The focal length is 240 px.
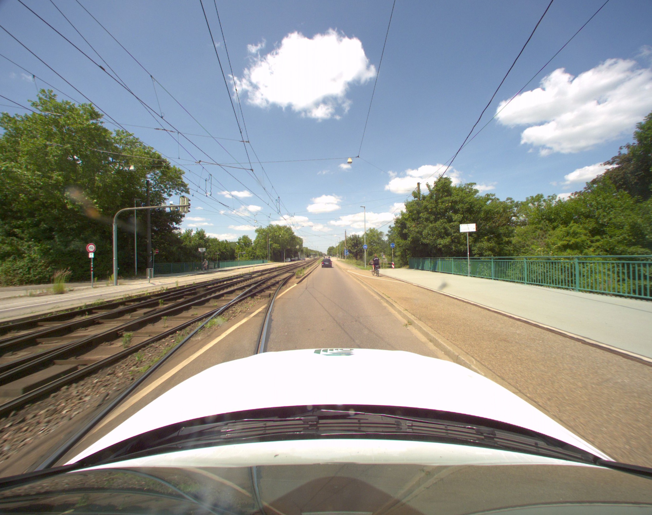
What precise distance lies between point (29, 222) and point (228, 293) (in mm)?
29325

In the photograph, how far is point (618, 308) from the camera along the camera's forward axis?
6342mm

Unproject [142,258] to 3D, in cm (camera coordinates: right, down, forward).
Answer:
(-2310, 24, 2997)

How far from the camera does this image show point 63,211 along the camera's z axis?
2752cm

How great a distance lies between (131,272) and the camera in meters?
27.6

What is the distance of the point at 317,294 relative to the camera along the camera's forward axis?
10.1m

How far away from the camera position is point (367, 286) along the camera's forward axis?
12633 mm

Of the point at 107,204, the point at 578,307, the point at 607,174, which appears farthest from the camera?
the point at 107,204

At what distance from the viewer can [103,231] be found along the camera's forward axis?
30277 millimetres

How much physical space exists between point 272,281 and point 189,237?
30.9 m

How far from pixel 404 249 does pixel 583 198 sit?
58.2 feet

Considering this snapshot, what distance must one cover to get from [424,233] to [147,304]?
774 inches

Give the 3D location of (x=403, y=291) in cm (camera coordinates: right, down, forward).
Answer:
(305, 147, 1016)

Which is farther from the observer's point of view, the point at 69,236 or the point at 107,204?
the point at 107,204

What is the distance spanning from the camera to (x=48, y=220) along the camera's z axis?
26.2 metres

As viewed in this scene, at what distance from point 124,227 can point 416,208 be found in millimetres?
34106

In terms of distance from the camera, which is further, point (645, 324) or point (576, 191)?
point (576, 191)

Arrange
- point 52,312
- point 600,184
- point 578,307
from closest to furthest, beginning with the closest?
point 578,307
point 52,312
point 600,184

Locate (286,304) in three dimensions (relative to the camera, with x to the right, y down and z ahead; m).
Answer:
(-1.41, 1.54, 7.91)

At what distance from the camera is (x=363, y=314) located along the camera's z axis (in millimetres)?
6537

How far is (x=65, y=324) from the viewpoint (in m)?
5.95

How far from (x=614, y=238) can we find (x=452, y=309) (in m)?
20.1
